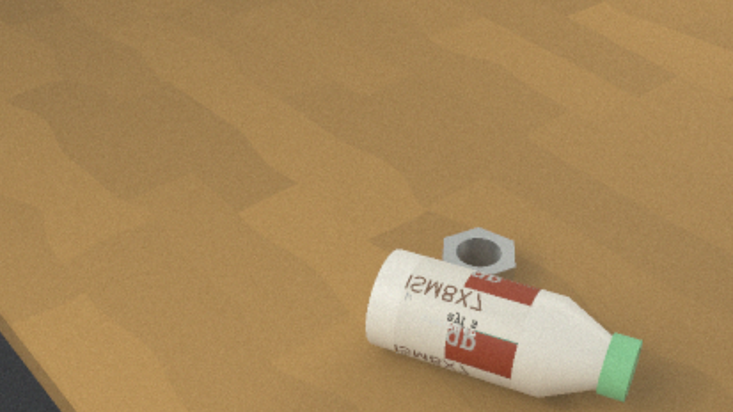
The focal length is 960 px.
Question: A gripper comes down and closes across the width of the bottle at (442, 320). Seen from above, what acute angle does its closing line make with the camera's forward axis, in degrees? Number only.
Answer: 25

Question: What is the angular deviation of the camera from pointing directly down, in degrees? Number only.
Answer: 54

